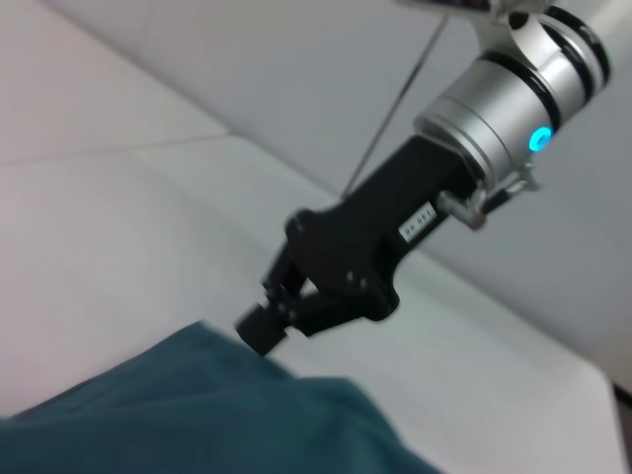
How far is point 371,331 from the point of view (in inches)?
21.54

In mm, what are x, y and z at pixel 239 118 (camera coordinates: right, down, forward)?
(-100, -174, 860)

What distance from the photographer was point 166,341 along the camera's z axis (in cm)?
39.6

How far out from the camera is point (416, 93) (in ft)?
2.494

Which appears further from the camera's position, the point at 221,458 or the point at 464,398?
the point at 464,398

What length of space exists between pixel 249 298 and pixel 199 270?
0.153 ft

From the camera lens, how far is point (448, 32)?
0.729 m

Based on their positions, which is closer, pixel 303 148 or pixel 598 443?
pixel 598 443

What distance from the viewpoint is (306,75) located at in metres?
0.808

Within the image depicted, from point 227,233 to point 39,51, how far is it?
0.381m

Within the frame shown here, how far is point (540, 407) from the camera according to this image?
0.581 metres

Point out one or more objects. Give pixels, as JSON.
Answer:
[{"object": "shirt", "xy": [198, 416]}]

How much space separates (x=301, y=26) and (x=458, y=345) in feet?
1.504

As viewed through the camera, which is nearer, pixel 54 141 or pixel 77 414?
pixel 77 414

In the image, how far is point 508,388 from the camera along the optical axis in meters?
0.581

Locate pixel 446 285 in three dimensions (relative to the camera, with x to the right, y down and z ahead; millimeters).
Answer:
(169, 56, 739)

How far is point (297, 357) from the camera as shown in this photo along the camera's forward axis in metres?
0.454

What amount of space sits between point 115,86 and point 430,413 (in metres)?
0.564
